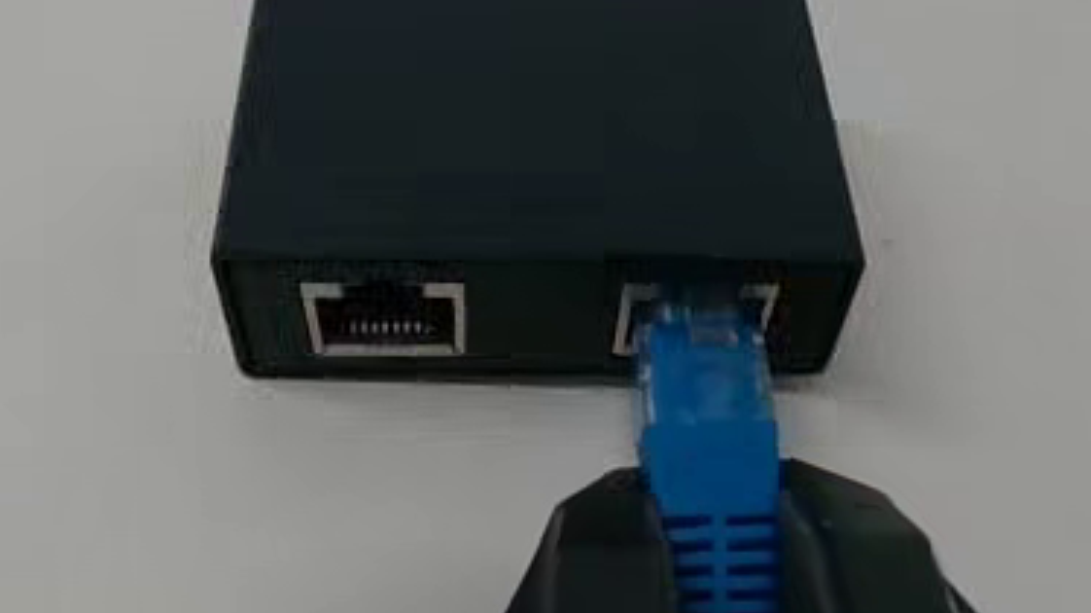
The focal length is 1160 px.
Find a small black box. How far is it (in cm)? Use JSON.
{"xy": [529, 135], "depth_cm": 11.0}
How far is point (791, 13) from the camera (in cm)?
12.3
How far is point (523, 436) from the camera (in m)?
0.118
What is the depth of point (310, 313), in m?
0.108
